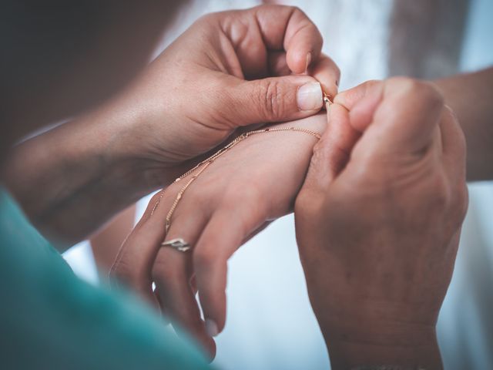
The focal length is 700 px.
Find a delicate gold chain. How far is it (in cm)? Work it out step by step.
Position in the image: (214, 158)
Opposite edges: (151, 212), (305, 129)
Size in the image = sqrt((305 - 151)^2 + (212 - 129)^2) = 175 px
True size ≈ 8.5 cm
Depth = focal length * true size / size in the image = 700 * 8.5 / 175 = 34.0 cm
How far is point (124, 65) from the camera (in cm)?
23.3
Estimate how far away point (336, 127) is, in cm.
29.8
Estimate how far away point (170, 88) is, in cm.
36.6
